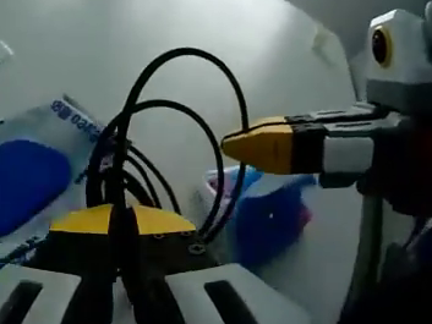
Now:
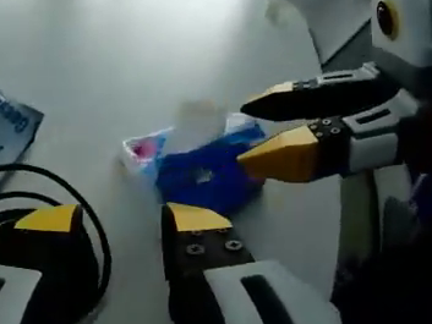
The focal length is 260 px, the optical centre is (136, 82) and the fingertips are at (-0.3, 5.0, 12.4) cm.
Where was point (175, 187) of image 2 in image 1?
[244, 228]
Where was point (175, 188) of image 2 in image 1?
[243, 229]
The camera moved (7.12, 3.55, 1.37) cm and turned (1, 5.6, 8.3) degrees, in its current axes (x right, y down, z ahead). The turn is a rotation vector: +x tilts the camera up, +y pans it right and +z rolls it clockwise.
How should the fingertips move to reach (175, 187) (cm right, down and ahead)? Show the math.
In image 1: (244, 228)
Lens distortion: too large to triangulate
Estimated depth ≈ 19.3 cm
Right of the camera ≈ 3.1 cm
Down from the camera ≈ 8.3 cm
From the fingertips = (right, down, depth) - fingertips = (3.1, 8.3, 19.3) - (-0.3, 5.0, 12.4) = (3.4, 3.3, 6.9) cm
If I closed now, would that point be between the fingertips? no
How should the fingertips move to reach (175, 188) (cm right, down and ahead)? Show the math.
In image 1: (243, 229)
Lens distortion: too large to triangulate
Estimated depth ≈ 19.3 cm
Right of the camera ≈ 3.1 cm
Down from the camera ≈ 8.5 cm
From the fingertips = (right, down, depth) - fingertips = (3.1, 8.5, 19.3) - (-0.3, 5.0, 12.4) = (3.4, 3.5, 6.9) cm
If I closed now, would that point be between the fingertips? no
